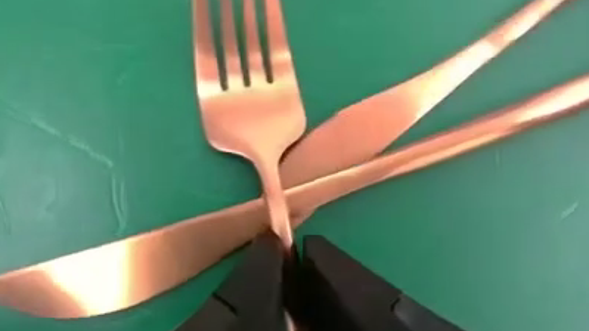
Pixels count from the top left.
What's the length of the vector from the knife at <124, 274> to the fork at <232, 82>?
about 4.4 cm
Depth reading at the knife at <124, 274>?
about 9.0 cm
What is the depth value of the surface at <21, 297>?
about 8.5 cm
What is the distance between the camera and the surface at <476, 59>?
about 10.7 cm
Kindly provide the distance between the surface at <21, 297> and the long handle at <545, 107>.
about 11.4 cm
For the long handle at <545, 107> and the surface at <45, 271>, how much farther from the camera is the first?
about 2.3 cm
